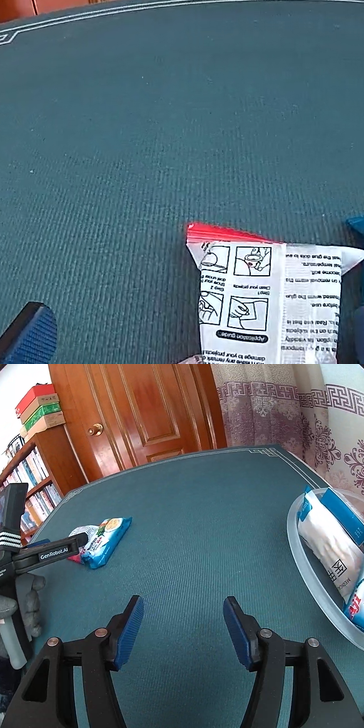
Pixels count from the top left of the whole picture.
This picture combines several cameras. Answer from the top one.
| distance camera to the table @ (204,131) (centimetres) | 20.9 |
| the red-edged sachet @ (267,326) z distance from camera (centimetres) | 10.7 |
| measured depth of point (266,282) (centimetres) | 11.6 |
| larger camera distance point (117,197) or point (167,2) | point (167,2) |
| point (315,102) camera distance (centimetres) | 21.8 |
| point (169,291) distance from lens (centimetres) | 14.7 |
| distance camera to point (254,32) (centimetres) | 28.7 |
